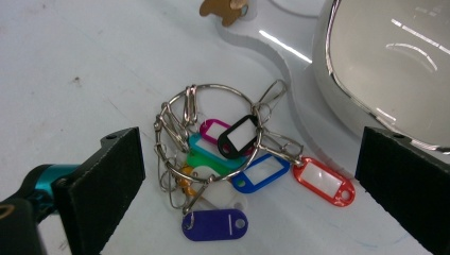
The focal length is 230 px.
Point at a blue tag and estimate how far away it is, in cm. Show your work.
Position in the image: (214, 225)
Opposite edges: (181, 227), (247, 223)
Apparent span = sqrt((247 - 181)^2 + (227 - 223)^2) = 66 px
Real span ≈ 4.7 cm
Depth = focal length * real span / apparent span = 230 * 4.7 / 66 = 16.4 cm
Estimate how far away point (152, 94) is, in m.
0.211
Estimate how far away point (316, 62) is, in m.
0.144
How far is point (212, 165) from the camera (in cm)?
17.4
